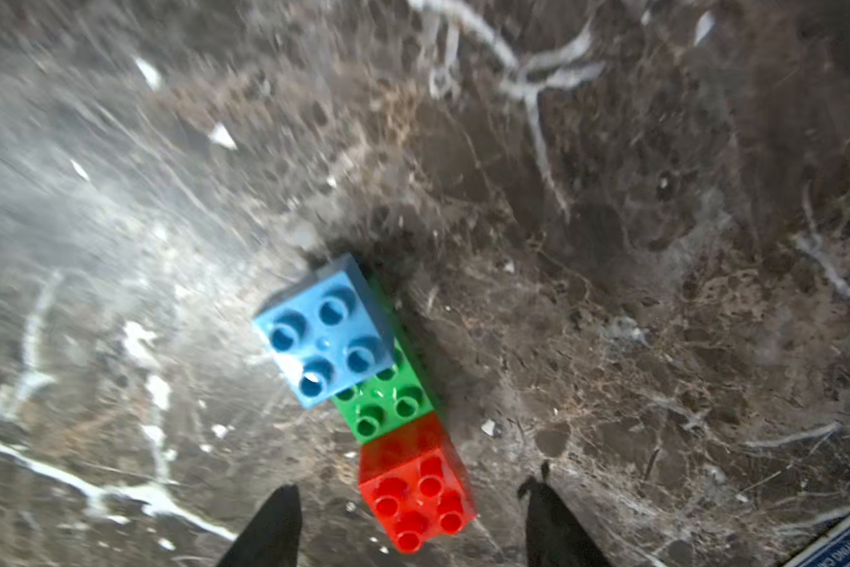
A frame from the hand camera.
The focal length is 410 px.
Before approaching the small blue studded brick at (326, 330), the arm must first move 0.9 inches to the left and 0.7 inches up.
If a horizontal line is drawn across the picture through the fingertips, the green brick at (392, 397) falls above it.
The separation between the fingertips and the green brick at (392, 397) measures 2.2 inches.
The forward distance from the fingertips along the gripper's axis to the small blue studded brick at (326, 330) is 1.5 inches.
